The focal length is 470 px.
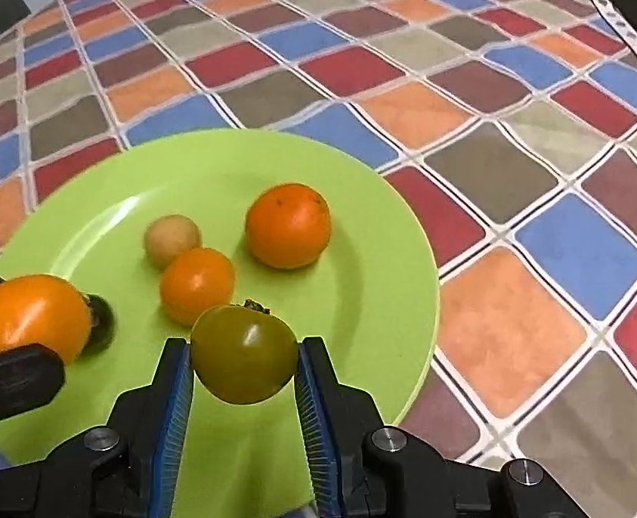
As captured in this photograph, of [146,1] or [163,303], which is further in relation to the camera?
[146,1]

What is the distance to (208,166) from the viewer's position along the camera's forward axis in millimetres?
256

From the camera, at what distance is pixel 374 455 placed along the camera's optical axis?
80mm

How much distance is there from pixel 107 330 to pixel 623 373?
9.30 inches

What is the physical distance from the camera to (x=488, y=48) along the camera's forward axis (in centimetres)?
37.7

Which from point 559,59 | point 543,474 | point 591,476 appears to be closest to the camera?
point 543,474

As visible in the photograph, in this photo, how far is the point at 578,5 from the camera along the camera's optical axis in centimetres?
47.7

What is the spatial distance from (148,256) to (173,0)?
45.0 cm

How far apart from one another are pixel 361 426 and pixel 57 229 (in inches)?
8.22

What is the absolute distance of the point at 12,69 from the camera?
42.4 cm

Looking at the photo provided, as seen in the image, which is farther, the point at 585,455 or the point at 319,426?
the point at 585,455

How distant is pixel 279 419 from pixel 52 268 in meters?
0.141

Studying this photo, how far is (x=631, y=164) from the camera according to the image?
0.272 meters

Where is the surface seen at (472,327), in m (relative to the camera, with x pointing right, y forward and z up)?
(0.070, 0.202, -0.031)

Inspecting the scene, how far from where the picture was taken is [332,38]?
0.392 m

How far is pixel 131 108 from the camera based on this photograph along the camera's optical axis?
1.086ft

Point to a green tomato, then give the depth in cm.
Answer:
[243, 354], 11.0 cm

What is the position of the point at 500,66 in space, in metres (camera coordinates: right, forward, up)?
(0.162, 0.355, 0.160)
